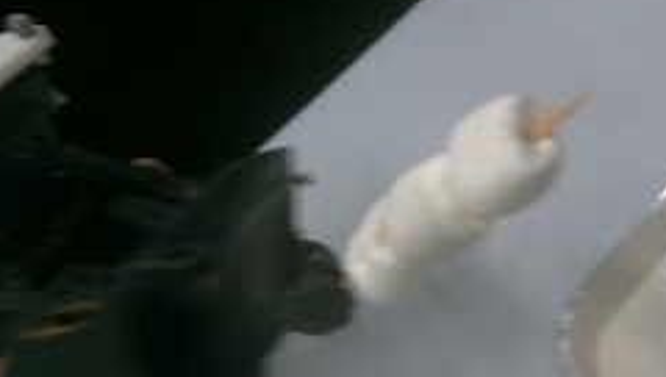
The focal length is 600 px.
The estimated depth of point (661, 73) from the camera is 285 millimetres.
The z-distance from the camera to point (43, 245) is 206 millimetres.
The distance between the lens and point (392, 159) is 393 millimetres.
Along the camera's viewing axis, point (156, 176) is 219 millimetres out.
